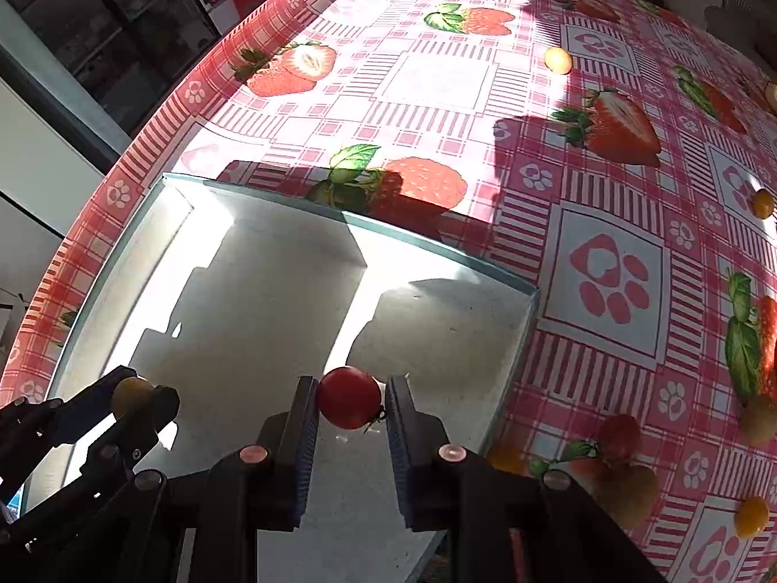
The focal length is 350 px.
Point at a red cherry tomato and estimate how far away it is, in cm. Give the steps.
Position in the image: (349, 396)
Endpoints: (349, 366), (349, 430)
Apparent size = 430 - 366 = 64 px
Physical size ~ 2.2 cm
Distance = focal length * physical size / apparent size = 350 * 2.2 / 64 = 12.0 cm
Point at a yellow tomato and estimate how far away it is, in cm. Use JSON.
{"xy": [131, 392], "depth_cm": 14.0}
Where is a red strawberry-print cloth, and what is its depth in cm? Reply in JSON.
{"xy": [611, 275], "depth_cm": 13.2}
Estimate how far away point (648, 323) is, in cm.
11.9
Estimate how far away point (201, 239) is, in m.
0.194
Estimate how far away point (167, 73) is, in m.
1.332
